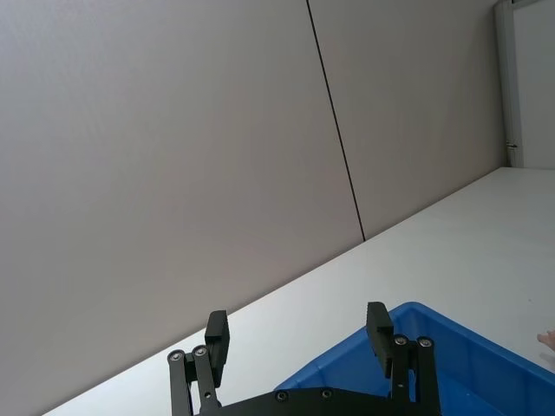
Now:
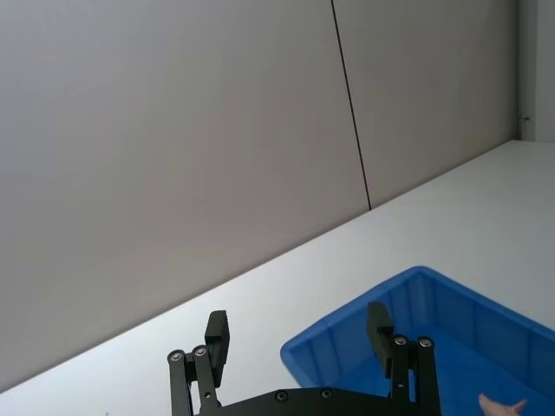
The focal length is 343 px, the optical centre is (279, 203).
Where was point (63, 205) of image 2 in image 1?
[52, 246]
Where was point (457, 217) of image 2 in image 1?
[451, 247]
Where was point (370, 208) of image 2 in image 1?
[364, 239]
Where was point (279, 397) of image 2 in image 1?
on the gripper
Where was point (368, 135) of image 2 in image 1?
[359, 167]
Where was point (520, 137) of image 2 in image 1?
[510, 164]
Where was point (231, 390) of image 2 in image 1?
out of view
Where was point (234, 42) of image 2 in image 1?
[223, 82]
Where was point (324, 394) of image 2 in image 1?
on the gripper
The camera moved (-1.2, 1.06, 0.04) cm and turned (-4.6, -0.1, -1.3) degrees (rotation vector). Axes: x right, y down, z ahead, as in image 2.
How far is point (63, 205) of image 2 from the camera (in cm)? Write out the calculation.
Match in image 1: (52, 246)
Lens distortion: small
Corrected for the turn = (52, 246) rotated by (4.6, 0.1, 1.3) degrees = (54, 213)
Parallax in x = 54 - 63 = -9 px, too small to triangulate
Depth by eye: about 42.5 cm
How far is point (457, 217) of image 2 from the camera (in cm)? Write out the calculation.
Match in image 1: (451, 247)
Lens distortion: small
Corrected for the turn = (451, 247) rotated by (4.6, 0.1, 1.3) degrees = (450, 223)
Parallax in x = 450 - 457 = -7 px, too small to triangulate
Depth by eye: about 56.0 cm
